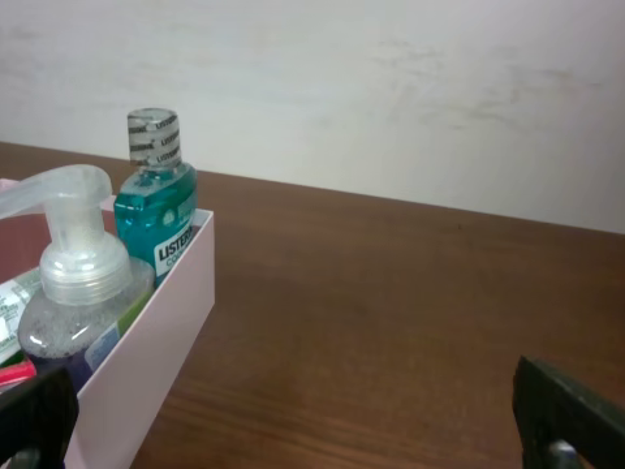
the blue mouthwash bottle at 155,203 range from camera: 266 mm.
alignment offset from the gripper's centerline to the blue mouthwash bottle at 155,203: Left by 78 mm, down by 23 mm.
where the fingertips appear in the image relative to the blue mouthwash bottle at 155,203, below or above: Below.
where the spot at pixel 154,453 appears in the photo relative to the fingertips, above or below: Below.
